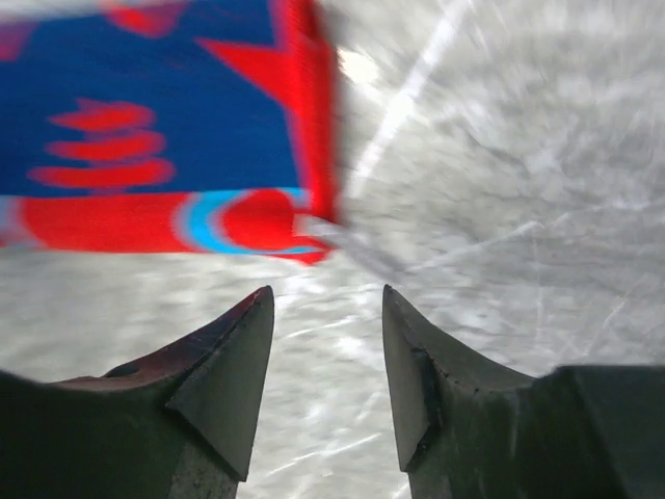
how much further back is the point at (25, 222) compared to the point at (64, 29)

It's 3.6cm farther away.

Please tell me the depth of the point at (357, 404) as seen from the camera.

Close to 24.9cm.

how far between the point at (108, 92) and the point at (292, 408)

Roughly 21.1cm in a straight line.

